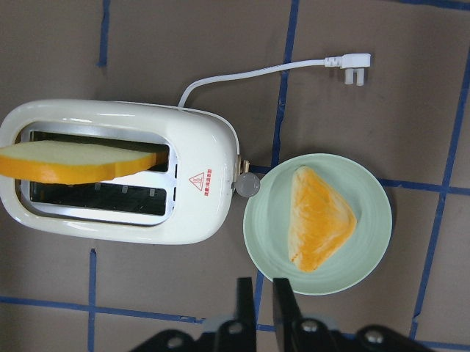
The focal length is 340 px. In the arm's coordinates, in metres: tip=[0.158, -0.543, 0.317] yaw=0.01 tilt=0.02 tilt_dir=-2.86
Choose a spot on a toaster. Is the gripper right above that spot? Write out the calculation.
Toaster: at (175, 202)
Spot straight below the gripper: (250, 191)
Gap right in the picture ≈ -0.073 m
Gap up in the picture ≈ 0.016 m (measured in the arm's xy plane; from this camera angle, the point appears below the landing spot)
Picture right, in the arm's axes = (cos(yaw), sin(yaw)) = (cos(0.01), sin(0.01)) = (1.000, 0.010)
Picture up, in the arm's axes = (-sin(yaw), cos(yaw)) = (-0.010, 1.000)
Move = gap right × picture right + gap up × picture up = -0.073 × (1.000, 0.010) + 0.016 × (-0.010, 1.000) = (-0.073, 0.015) m
Goal = tip + move = (0.158, -0.543) + (-0.073, 0.015) = (0.085, -0.528) m
Length of the move = √((-0.073)² + 0.015²) = 0.075 m
Lined up (within 0.02 m)? 0.075 ≥ 0.02, so no
